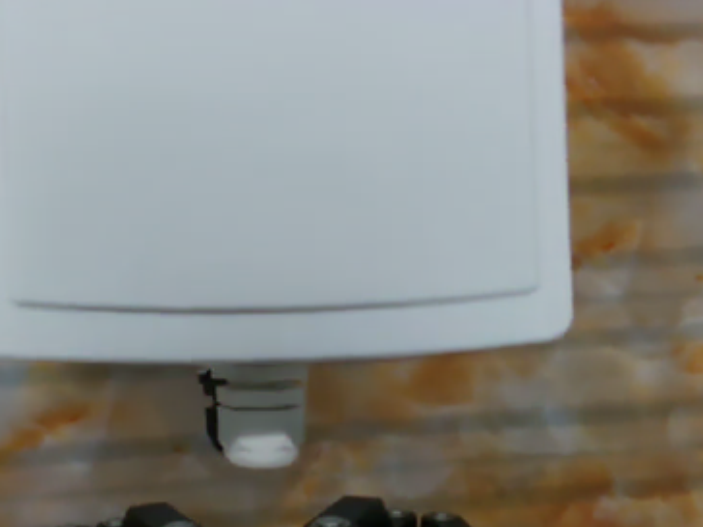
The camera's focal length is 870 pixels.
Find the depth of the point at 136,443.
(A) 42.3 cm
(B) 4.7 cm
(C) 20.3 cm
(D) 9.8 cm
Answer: (A) 42.3 cm
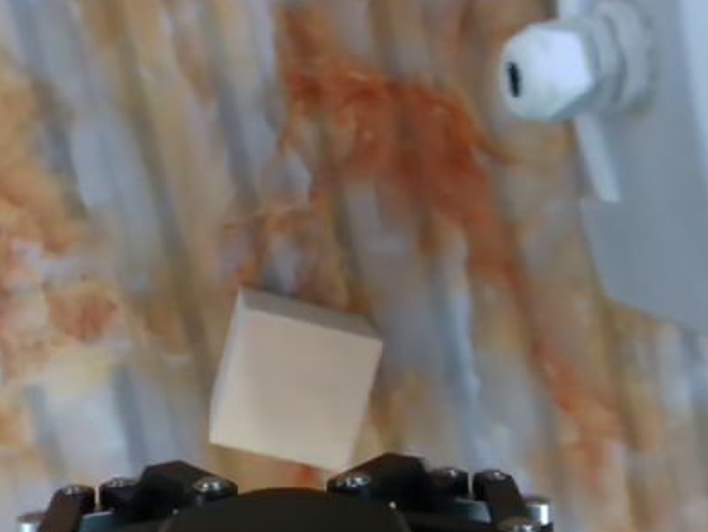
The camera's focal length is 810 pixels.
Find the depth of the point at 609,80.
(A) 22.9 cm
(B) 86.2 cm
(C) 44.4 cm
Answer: (A) 22.9 cm
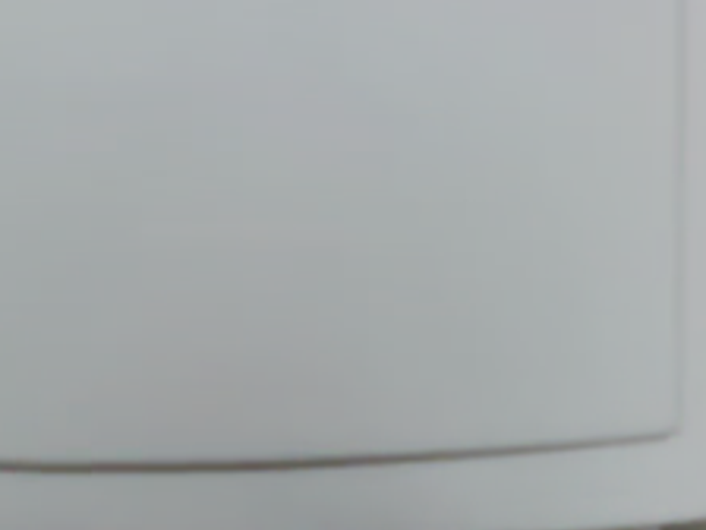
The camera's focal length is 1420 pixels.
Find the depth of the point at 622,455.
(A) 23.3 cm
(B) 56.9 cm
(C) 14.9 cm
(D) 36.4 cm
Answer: (A) 23.3 cm
